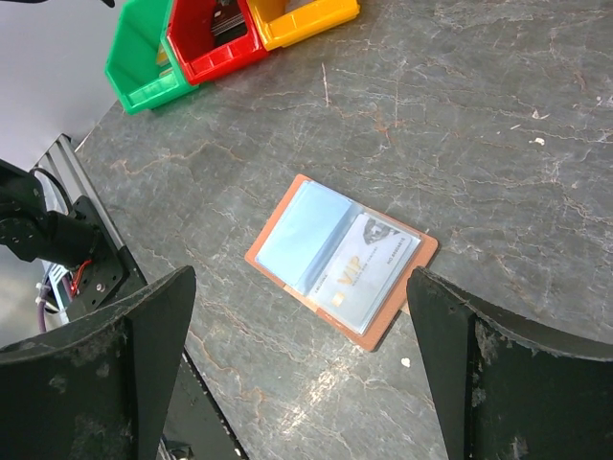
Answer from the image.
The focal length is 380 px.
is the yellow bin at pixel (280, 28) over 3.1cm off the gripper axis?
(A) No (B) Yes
(B) Yes
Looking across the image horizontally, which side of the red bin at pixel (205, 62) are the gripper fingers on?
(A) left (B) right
(B) right
